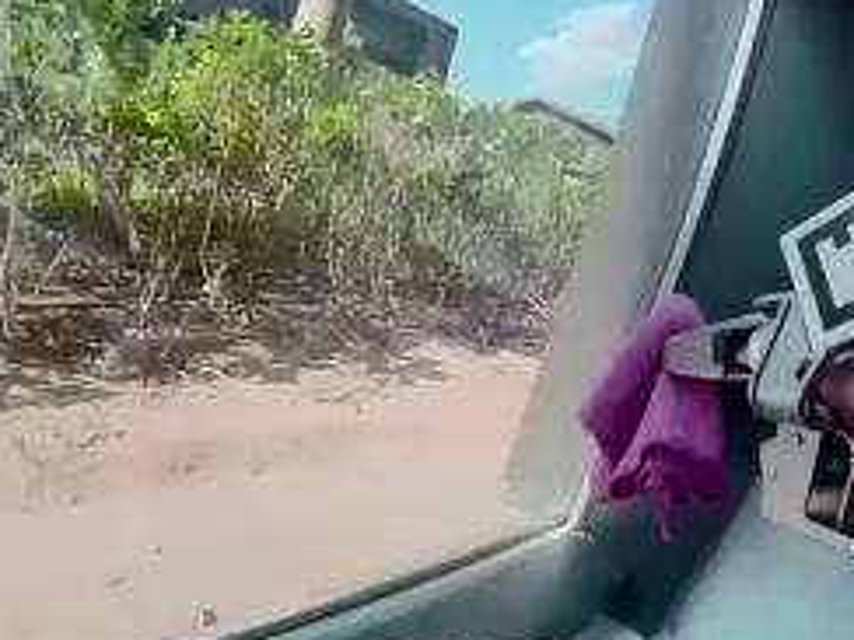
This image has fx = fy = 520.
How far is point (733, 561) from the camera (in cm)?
42.1
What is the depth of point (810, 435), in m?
0.219
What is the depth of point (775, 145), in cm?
35.1
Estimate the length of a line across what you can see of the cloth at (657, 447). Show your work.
Real size: about 13.6 cm
Edges: (639, 325), (668, 522)
Size in the image = sqrt((668 - 639)^2 + (522 - 325)^2) = 199 px
